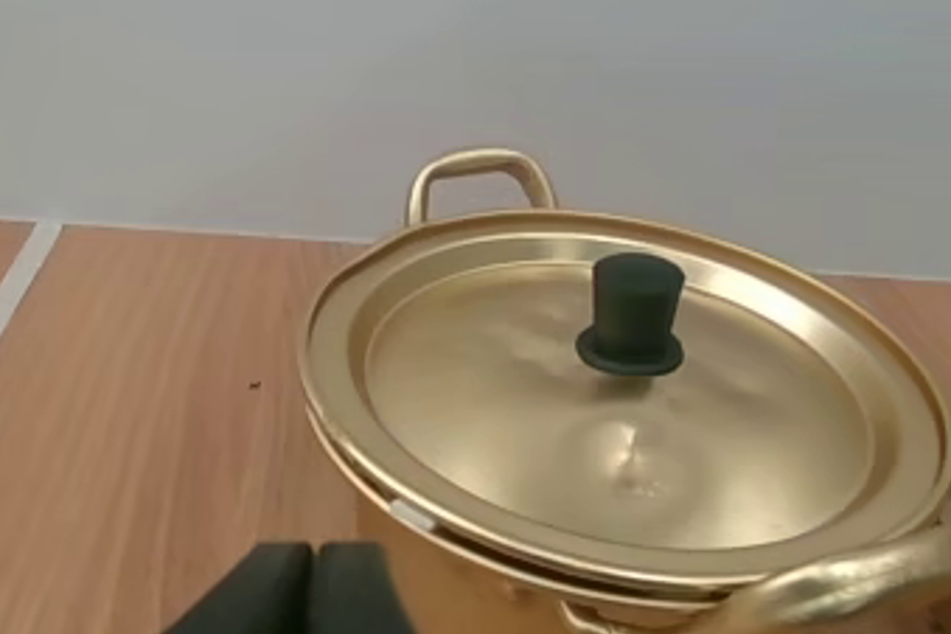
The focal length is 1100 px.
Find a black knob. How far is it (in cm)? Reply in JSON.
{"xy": [632, 343], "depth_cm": 27.9}
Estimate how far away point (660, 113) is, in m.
0.47
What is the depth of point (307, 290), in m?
0.46
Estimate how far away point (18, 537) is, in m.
0.32
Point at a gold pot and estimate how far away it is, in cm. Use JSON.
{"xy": [652, 464], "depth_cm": 25.7}
